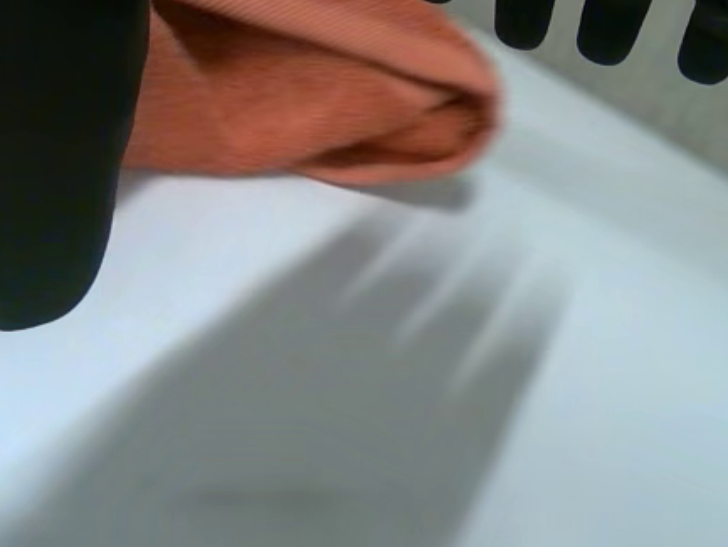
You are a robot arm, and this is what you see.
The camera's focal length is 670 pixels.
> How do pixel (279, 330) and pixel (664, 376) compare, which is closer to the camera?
pixel (279, 330)
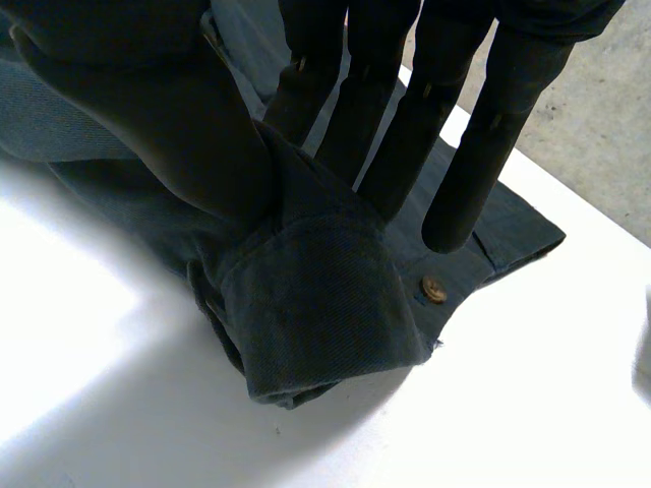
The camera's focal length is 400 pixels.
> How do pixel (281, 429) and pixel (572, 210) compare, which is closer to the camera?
pixel (281, 429)
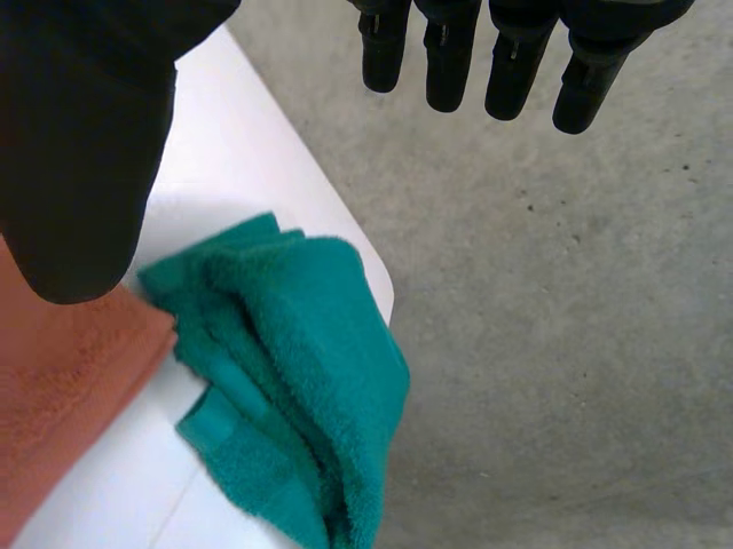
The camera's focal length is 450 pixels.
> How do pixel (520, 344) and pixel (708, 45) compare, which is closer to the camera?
pixel (708, 45)
